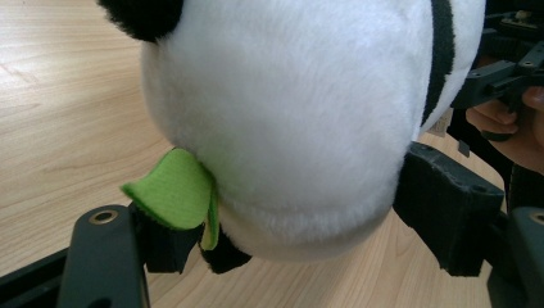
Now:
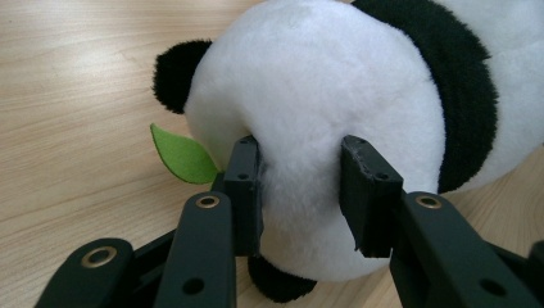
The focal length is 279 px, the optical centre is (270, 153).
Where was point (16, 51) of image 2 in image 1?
out of view
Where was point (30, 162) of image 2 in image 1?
out of view
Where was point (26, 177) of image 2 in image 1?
out of view
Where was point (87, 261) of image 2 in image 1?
on the gripper
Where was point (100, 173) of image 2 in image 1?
out of view
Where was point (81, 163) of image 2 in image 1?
out of view
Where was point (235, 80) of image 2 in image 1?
moved
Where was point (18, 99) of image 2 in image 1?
out of view
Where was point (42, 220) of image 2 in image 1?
out of view
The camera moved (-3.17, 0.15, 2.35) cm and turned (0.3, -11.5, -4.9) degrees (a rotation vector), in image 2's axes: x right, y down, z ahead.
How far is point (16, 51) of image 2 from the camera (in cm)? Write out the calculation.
Same point in image 1: out of view, so can't triangulate
Depth ~ 18.9 cm
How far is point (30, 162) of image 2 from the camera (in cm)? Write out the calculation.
Same point in image 1: out of view, so can't triangulate
Depth ~ 14.6 cm
